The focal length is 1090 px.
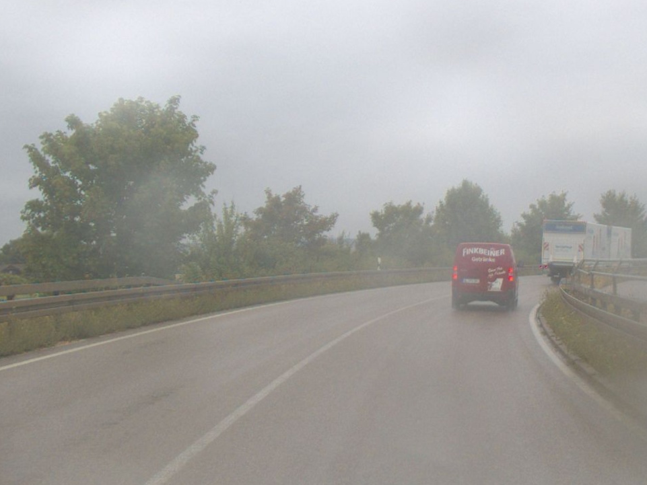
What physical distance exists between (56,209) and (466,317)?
525 inches

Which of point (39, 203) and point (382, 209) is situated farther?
point (382, 209)

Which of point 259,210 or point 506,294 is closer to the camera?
point 506,294

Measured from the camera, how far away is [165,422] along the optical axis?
9.87 m

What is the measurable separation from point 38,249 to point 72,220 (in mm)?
1935

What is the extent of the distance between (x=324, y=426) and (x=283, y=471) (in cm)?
199

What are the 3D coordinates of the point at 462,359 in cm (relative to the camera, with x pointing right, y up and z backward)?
(213, -171, -1653)

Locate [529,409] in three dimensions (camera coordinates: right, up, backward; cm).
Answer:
(212, -164, -1104)

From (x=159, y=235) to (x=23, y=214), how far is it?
417 centimetres

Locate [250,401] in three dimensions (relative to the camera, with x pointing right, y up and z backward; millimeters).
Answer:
(-751, -1579, -11342)

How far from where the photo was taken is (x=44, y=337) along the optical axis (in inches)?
651

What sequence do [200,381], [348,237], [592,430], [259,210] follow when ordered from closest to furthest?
1. [592,430]
2. [200,381]
3. [259,210]
4. [348,237]

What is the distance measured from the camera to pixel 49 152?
34.0 meters

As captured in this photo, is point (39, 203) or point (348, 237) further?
point (348, 237)

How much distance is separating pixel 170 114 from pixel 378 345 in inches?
676

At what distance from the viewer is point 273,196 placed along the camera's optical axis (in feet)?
170

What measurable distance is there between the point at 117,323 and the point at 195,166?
13.3 meters

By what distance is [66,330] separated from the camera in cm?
1850

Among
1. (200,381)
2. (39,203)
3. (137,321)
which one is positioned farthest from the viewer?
(39,203)

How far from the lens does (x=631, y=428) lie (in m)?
9.89

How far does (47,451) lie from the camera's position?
854cm

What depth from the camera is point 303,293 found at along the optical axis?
122 feet

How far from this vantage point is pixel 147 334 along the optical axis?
20068mm
